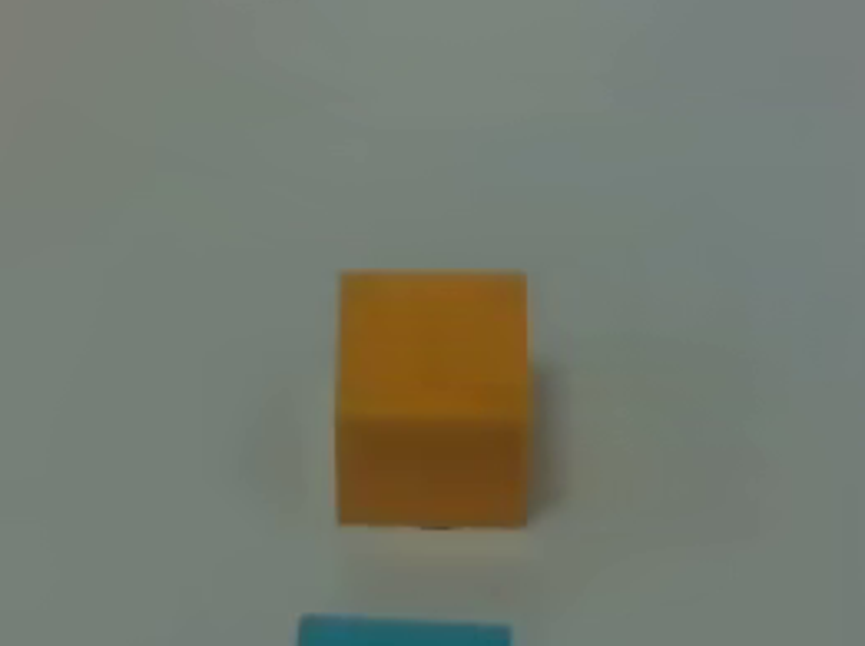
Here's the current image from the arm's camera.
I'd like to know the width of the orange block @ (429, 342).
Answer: 0.039m
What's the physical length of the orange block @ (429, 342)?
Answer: 0.055m
